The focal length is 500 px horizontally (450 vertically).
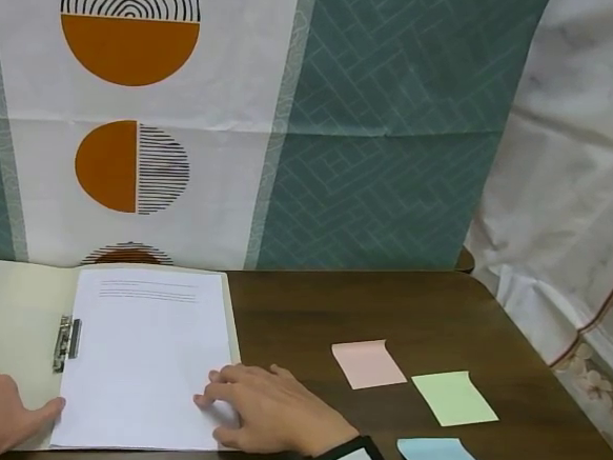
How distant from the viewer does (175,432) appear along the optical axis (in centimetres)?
51.6

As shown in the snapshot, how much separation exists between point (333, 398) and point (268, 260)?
258 millimetres

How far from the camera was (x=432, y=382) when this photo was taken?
0.677 metres

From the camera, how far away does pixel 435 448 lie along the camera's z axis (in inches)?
22.98

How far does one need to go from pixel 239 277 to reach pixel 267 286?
4.6 cm

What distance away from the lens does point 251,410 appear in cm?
49.1

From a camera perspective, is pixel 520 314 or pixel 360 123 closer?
pixel 360 123

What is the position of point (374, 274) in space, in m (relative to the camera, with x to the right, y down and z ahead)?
(0.105, 0.080, 0.840)

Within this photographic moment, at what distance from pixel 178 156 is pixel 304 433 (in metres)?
0.407

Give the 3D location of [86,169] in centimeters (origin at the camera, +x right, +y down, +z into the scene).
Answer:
(-28.8, -9.2, 62.3)

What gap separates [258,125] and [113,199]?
0.224m

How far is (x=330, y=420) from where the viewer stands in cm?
46.7

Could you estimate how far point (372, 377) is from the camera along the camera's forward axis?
0.660 meters

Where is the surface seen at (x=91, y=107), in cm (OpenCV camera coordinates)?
(-25.9, -16.8, 58.0)

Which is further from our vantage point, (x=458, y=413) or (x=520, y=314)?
(x=520, y=314)

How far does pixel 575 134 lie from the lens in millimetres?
757

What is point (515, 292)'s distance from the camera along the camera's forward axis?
2.730 feet

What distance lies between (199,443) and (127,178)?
38.4 centimetres

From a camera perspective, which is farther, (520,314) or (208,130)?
(520,314)

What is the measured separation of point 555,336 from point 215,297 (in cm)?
45.8

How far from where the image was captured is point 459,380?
0.690 m
